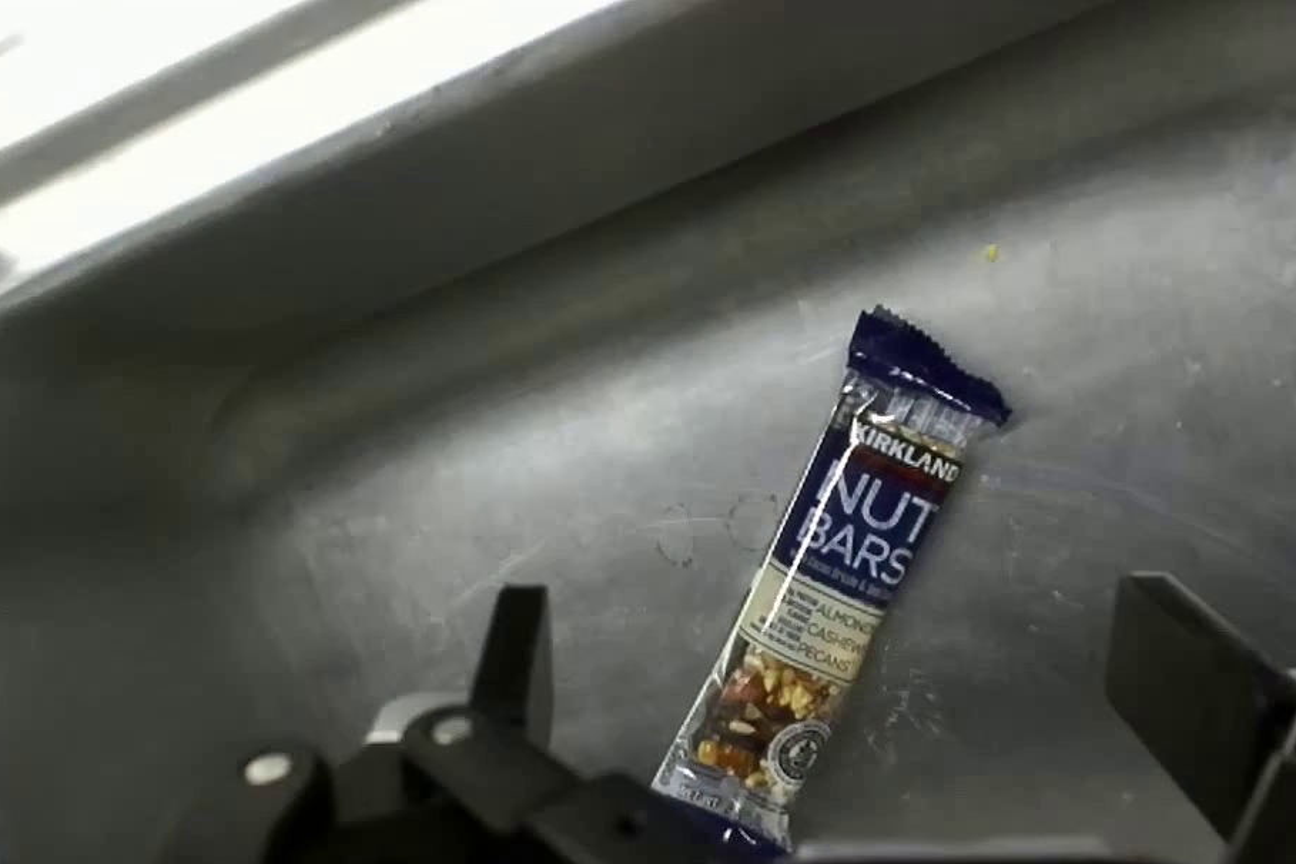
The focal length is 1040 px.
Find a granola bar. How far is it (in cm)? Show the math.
Location: (826, 599)
Endpoints: (732, 819), (942, 349)
Apparent size = √((942 - 732)² + (819 - 349)²) = 515 px
Real size ≈ 14.7 cm
Distance = focal length × real size / apparent size = 1040 × 14.7 / 515 = 29.7 cm
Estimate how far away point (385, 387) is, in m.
0.312
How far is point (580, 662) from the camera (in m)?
0.318
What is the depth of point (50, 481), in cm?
25.0
